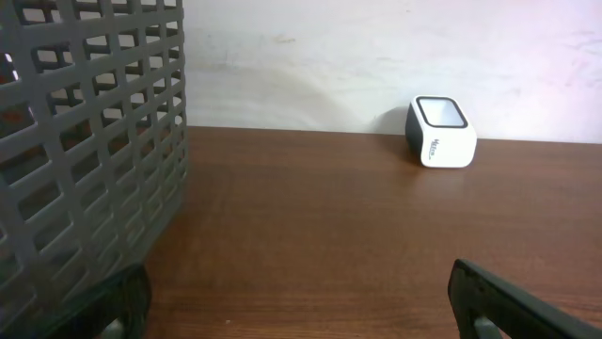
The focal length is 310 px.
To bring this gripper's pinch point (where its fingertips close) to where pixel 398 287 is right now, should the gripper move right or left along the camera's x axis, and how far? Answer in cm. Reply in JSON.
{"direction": "right", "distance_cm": 9.5}

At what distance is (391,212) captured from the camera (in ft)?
1.32

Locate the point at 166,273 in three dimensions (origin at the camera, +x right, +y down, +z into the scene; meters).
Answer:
(-0.134, 0.102, 0.300)

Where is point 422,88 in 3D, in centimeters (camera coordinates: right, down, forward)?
(23.4, -15.7, 59.0)

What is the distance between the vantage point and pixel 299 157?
52.5 cm

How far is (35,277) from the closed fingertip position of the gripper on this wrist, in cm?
16.8

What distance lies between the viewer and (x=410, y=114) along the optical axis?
55.4cm

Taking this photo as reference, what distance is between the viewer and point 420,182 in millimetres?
471

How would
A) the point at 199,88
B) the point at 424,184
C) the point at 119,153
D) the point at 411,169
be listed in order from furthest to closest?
1. the point at 199,88
2. the point at 411,169
3. the point at 424,184
4. the point at 119,153

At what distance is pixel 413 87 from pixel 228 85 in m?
0.36

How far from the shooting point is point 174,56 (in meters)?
0.31

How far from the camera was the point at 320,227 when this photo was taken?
370 millimetres

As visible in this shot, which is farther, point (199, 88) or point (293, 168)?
point (199, 88)

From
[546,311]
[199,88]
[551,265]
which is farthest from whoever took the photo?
[199,88]

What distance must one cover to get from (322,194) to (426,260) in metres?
0.16

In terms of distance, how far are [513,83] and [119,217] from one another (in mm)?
676

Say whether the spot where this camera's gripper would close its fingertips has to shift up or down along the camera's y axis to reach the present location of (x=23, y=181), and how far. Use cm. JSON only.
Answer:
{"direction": "up", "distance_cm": 2.8}

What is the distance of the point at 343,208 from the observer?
404 millimetres

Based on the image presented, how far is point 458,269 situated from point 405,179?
40.4cm

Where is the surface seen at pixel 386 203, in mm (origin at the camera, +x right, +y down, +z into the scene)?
(115, 46, 419)

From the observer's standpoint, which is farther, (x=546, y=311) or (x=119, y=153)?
(x=119, y=153)

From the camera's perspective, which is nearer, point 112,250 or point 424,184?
point 112,250

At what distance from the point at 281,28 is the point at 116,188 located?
42.1cm

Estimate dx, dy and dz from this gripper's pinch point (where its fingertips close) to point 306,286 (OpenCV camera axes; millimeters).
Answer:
(5, 79, 200)

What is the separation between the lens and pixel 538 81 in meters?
0.58

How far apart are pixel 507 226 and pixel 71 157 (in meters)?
0.46

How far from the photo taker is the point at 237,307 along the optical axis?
0.27 metres
